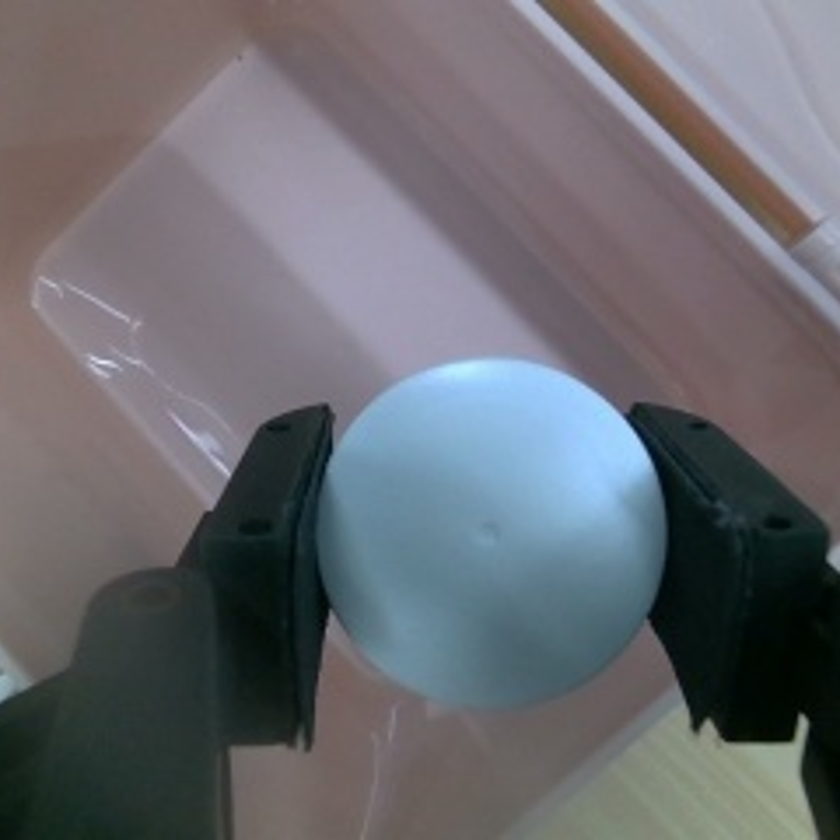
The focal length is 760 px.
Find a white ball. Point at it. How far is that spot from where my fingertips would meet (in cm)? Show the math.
Where the fingertips would meet: pixel (471, 463), depth ≈ 11.2 cm
White ball: pixel (491, 505), depth ≈ 8.5 cm
Ahead = object depth − fingertip depth = 8.5 − 11.2 = -2.7 cm
Right of the fingertips ≈ 0.0 cm
Down from the fingertips ≈ 0.3 cm
Straight-line distance = √(ahead² + right² + down²) = √((-2.7)² + 0.0² + 0.3²) = 2.7 cm
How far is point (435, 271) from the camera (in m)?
0.261
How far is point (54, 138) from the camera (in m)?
0.235
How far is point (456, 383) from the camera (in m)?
0.090
